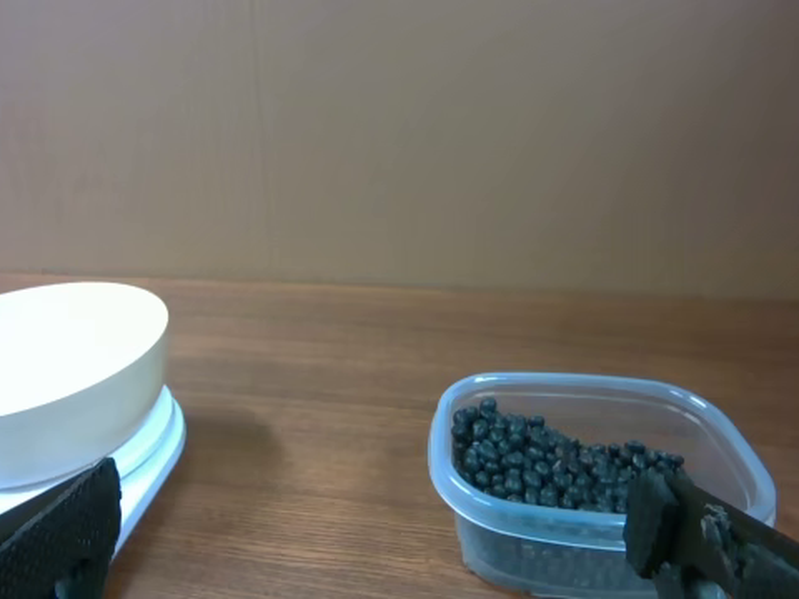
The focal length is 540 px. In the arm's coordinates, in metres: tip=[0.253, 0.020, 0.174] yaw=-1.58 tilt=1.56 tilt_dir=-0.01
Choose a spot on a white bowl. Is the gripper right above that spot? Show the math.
White bowl: at (12, 378)
Going straight down, the gripper lands: below the image
Error right in the image ≈ -0.262 m
Error up in the image ≈ 0.243 m
Image right, in the arm's axes = (cos(yaw), sin(yaw)) = (cos(-1.58), sin(-1.58)) = (-0.009, -1.000)
Image up, in the arm's axes = (-sin(yaw), cos(yaw)) = (1.000, -0.009)
Move = error right · image right + error up · image up = -0.262 · (-0.009, -1.000) + 0.243 · (1.000, -0.009) = (0.245, 0.260) m
Target = tip + move = (0.253, 0.020) + (0.245, 0.260) = (0.498, 0.280) m
Length of the move = √(0.245² + 0.260²) = 0.357 m
Lined up (within 0.02 m)? 0.357 ≥ 0.02, so no
